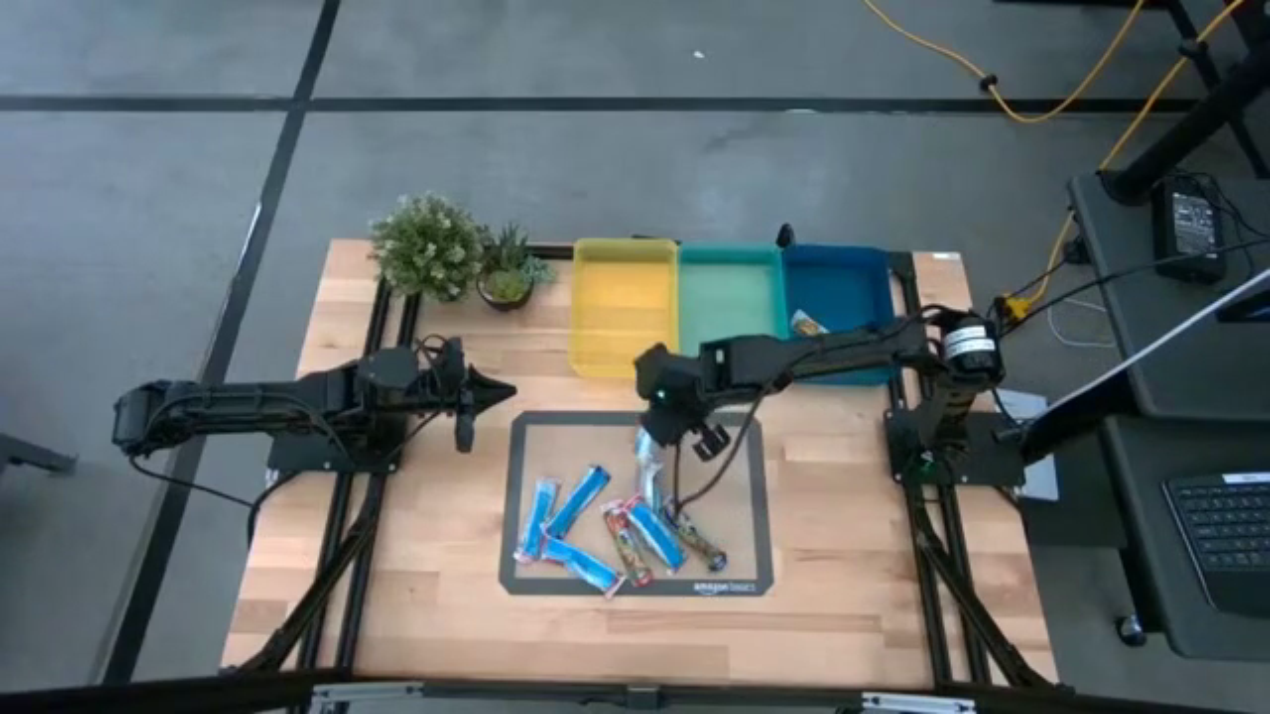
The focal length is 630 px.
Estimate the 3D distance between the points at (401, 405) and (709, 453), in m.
0.442
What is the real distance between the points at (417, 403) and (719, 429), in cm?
43.5
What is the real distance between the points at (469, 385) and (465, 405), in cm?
5.2
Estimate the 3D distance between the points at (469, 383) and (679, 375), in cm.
35.3
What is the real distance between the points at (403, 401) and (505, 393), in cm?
14.7
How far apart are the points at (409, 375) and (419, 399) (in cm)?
8.2
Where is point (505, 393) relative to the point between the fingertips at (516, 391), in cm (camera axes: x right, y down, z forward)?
-1.4, 0.2, -2.1
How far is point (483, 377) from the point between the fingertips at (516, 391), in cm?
5.7
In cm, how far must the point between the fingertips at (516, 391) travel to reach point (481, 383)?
5.7
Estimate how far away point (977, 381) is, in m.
0.685
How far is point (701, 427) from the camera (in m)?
0.916
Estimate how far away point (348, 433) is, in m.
0.918
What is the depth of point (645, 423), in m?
0.863
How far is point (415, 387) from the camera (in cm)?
90.2
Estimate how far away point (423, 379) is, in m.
0.912
